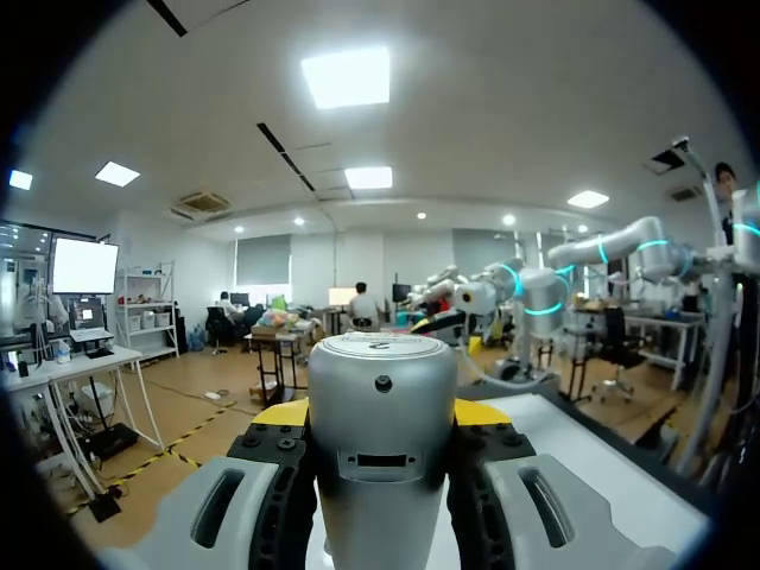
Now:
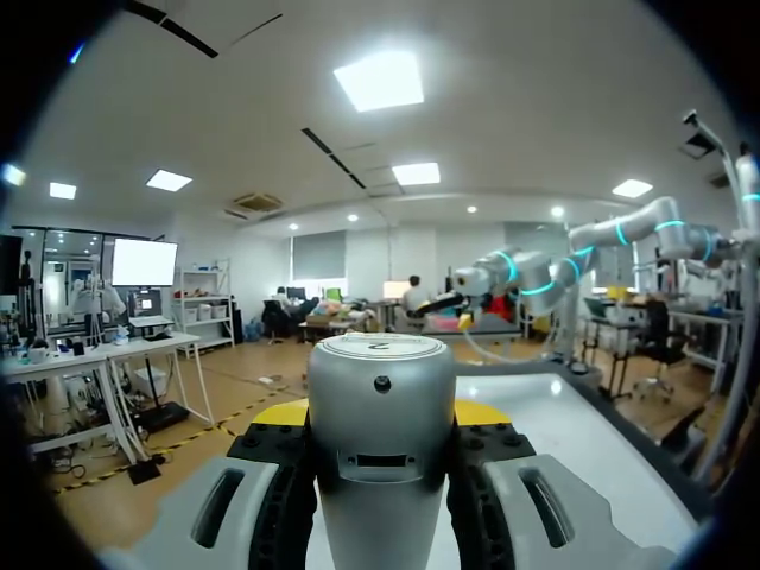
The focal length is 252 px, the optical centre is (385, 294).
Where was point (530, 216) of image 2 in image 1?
[480, 224]
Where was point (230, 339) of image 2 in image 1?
[175, 348]
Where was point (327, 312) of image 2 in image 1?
[273, 324]
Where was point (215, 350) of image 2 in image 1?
[160, 361]
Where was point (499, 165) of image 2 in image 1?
[455, 173]
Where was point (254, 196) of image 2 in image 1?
[201, 195]
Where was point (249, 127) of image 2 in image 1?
[204, 118]
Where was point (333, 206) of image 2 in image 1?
[280, 208]
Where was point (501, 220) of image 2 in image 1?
[451, 227]
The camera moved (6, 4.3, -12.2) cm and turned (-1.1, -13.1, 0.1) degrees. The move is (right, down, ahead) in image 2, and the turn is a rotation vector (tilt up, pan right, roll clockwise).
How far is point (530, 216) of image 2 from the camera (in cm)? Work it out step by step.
Same point in image 1: (480, 224)
Lens distortion: too large to triangulate
Depth by eye ≈ 439.8 cm
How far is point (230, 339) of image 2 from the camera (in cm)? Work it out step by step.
Same point in image 1: (175, 348)
Lens distortion: too large to triangulate
Depth by eye ≈ 417.0 cm
